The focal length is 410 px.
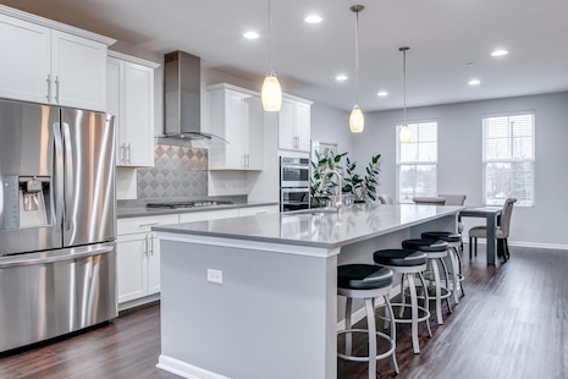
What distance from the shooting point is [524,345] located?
9.68ft

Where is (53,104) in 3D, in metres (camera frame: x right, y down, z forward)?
(-1.80, -0.67, 3.35)

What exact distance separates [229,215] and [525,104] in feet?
18.6

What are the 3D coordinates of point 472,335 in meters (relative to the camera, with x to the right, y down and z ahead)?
(1.48, 1.15, 3.18)

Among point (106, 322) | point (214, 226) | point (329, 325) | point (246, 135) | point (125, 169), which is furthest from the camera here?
point (246, 135)

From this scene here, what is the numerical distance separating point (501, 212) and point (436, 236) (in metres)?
2.60

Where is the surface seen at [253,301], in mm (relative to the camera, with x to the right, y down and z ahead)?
(-165, 620, 2322)

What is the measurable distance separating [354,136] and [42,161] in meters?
6.80

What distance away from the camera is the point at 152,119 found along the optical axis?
4.50 m

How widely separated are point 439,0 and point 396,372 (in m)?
2.85

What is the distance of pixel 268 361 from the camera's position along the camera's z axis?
227 centimetres

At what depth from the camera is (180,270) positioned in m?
2.67

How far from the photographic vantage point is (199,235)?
2491mm

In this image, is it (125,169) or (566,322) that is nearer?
(566,322)

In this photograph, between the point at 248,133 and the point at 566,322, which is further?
the point at 248,133

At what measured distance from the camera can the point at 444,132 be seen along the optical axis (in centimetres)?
795

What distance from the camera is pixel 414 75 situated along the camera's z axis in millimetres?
5735

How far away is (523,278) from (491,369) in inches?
111

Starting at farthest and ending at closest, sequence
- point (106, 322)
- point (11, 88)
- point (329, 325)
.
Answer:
point (106, 322)
point (11, 88)
point (329, 325)

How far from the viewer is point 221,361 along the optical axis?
8.13 feet

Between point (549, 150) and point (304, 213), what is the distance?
5.46m

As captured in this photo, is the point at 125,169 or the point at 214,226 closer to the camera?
the point at 214,226

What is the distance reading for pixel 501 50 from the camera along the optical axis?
15.1ft
